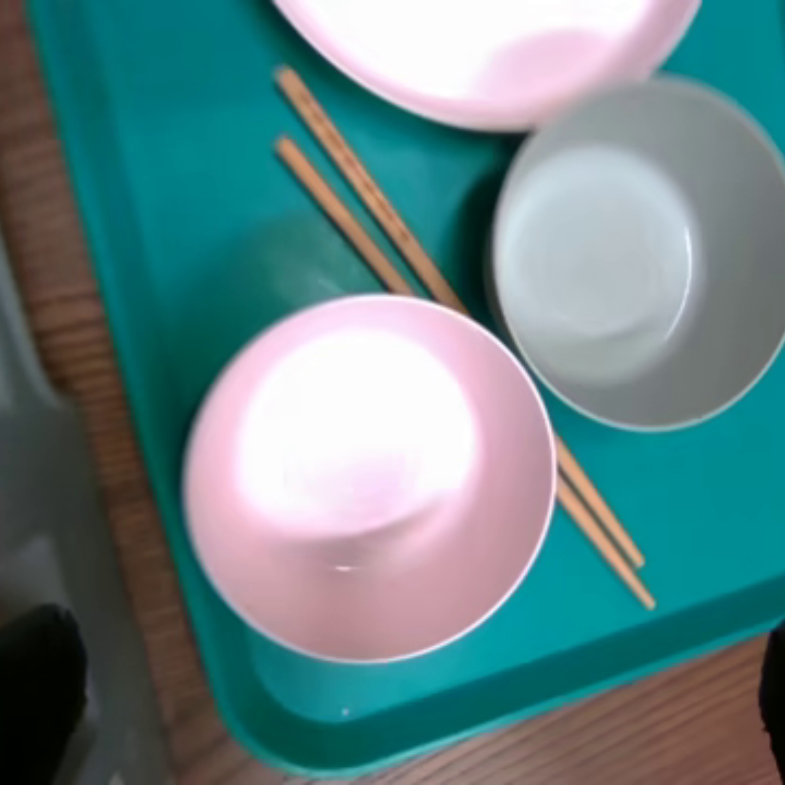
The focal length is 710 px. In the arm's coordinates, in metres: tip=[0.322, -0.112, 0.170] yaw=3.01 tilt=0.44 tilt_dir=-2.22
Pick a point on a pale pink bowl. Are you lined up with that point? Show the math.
Pale pink bowl: pixel (369, 480)
Where the gripper would land: (315, 450)
Offset right in the picture: about 0.021 m
Offset up in the picture: about -0.012 m
Picture right, in the arm's axes = (cos(yaw), sin(yaw)) = (cos(3.01), sin(3.01)) = (-0.991, 0.131)
Picture up, in the arm's axes = (-sin(yaw), cos(yaw)) = (-0.131, -0.991)
Move = offset right * picture right + offset up * picture up = 0.021 * (-0.991, 0.131) + (-0.012) * (-0.131, -0.991) = (-0.019, 0.015) m
New position = tip + move = (0.322, -0.112) + (-0.019, 0.015) = (0.303, -0.097) m
Length of the move = sqrt((-0.019)^2 + 0.015^2) = 0.024 m
Lined up (within 0.02 m)? 0.024 >= 0.02, so no
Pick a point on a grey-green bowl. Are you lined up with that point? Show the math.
Grey-green bowl: pixel (653, 249)
Where the gripper would land: (315, 450)
Offset right in the picture: about 0.134 m
Offset up in the picture: about 0.078 m
Picture right, in the arm's axes = (cos(yaw), sin(yaw)) = (cos(3.01), sin(3.01)) = (-0.991, 0.131)
Picture up, in the arm's axes = (-sin(yaw), cos(yaw)) = (-0.131, -0.991)
Move = offset right * picture right + offset up * picture up = 0.134 * (-0.991, 0.131) + 0.078 * (-0.131, -0.991) = (-0.143, -0.060) m
New position = tip + move = (0.322, -0.112) + (-0.143, -0.060) = (0.179, -0.172) m
Length of the move = sqrt((-0.143)^2 + (-0.060)^2) = 0.155 m
Lined up (within 0.02 m)? 0.155 >= 0.02, so no
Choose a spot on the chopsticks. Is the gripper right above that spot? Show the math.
Chopsticks: pixel (397, 227)
Where the gripper would land: (315, 450)
Offset right in the picture: about 0.030 m
Offset up in the picture: about 0.083 m
Picture right, in the arm's axes = (cos(yaw), sin(yaw)) = (cos(3.01), sin(3.01)) = (-0.991, 0.131)
Picture up, in the arm's axes = (-sin(yaw), cos(yaw)) = (-0.131, -0.991)
Move = offset right * picture right + offset up * picture up = 0.030 * (-0.991, 0.131) + 0.083 * (-0.131, -0.991) = (-0.041, -0.078) m
New position = tip + move = (0.322, -0.112) + (-0.041, -0.078) = (0.281, -0.190) m
Length of the move = sqrt((-0.041)^2 + (-0.078)^2) = 0.088 m
Lined up (within 0.02 m)? 0.088 >= 0.02, so no
